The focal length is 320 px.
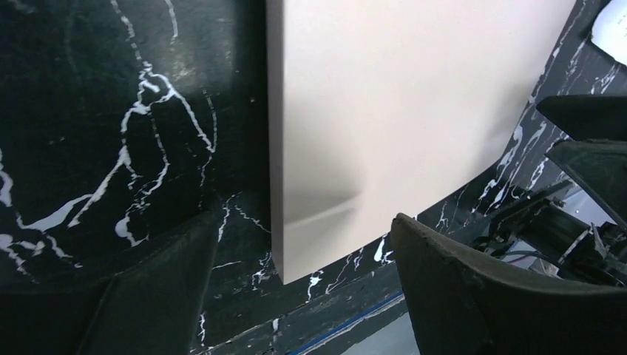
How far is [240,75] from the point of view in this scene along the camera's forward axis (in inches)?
4.78

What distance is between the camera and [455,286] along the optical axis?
0.283 feet

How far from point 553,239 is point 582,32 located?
26.3 centimetres

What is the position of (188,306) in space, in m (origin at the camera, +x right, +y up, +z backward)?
(-0.043, -0.045, -0.114)

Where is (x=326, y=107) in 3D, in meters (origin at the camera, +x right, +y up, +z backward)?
(0.008, 0.032, -0.142)

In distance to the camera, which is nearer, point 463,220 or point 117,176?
point 117,176

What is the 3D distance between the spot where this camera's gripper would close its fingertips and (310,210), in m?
0.022

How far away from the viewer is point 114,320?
7.1 cm

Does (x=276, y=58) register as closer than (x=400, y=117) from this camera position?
Yes

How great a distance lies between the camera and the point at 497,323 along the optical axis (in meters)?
0.067

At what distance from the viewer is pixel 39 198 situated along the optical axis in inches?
4.18

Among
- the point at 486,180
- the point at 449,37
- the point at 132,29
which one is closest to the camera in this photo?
the point at 132,29

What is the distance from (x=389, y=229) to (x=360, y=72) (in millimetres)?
132

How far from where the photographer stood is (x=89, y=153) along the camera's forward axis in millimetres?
108

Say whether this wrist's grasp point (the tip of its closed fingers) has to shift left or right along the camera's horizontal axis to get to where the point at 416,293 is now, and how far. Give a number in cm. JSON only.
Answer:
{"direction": "right", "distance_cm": 4.2}

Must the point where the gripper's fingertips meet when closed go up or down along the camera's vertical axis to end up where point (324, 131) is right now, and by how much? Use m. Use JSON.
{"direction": "up", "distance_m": 0.041}

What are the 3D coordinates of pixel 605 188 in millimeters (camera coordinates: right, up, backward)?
(181, -5, -192)

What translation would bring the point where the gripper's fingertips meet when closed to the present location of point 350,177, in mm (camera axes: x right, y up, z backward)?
(26, 20, -28)

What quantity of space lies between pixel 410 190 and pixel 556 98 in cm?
15.5

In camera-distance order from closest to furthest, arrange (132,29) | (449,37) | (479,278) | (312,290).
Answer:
(479,278), (132,29), (449,37), (312,290)

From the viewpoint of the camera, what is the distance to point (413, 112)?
0.600ft

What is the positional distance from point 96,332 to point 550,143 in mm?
429

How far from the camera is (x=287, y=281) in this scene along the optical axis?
191 millimetres

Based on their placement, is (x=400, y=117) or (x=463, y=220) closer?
(x=400, y=117)

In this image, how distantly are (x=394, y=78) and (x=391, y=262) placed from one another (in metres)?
0.182

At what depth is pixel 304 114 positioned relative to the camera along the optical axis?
0.136m

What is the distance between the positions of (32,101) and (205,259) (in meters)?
0.078
